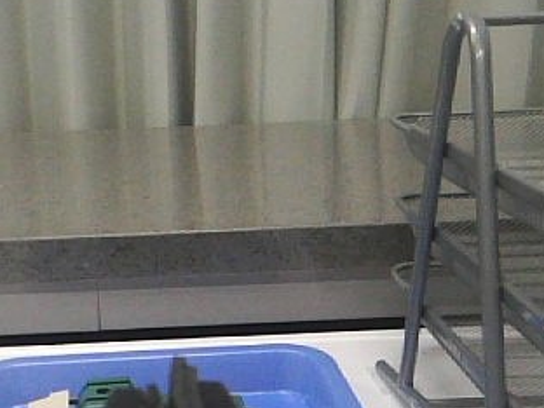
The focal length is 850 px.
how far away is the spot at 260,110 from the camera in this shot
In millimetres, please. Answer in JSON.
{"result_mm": 1276}
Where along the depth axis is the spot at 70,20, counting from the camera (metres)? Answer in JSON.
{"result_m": 1.177}
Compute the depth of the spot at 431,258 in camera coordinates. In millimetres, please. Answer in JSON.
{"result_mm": 604}
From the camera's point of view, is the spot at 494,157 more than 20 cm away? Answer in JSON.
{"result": true}
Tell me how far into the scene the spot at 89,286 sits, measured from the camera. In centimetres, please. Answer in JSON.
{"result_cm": 70.9}
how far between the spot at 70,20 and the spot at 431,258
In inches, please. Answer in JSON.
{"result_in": 29.6}
